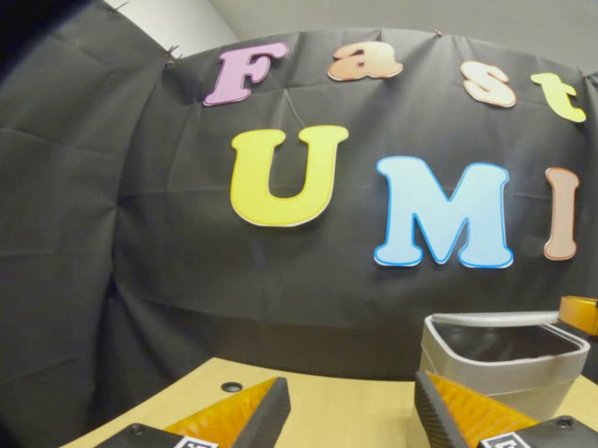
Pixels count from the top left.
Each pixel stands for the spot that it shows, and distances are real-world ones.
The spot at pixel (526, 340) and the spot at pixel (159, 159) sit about 119.0 cm from each other.
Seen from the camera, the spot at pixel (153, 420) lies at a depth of 38.1 cm.
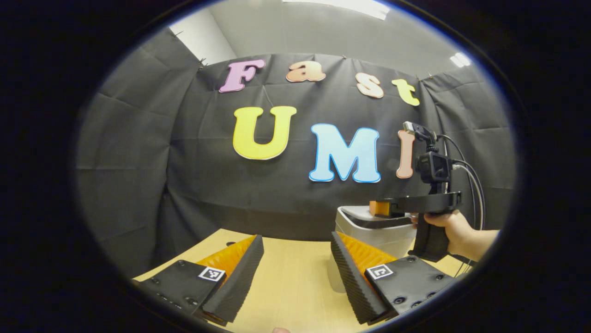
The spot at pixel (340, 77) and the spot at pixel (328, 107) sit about 29.2 cm from each other.
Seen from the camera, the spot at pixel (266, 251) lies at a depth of 57.0 cm.
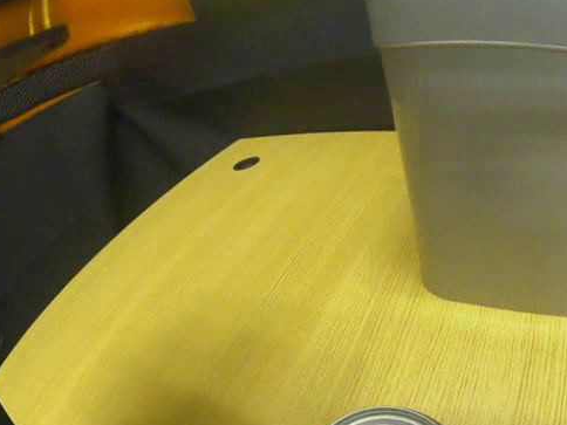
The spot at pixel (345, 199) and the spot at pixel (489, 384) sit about 32.7 cm from each other.
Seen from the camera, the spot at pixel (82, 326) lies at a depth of 43.1 cm.
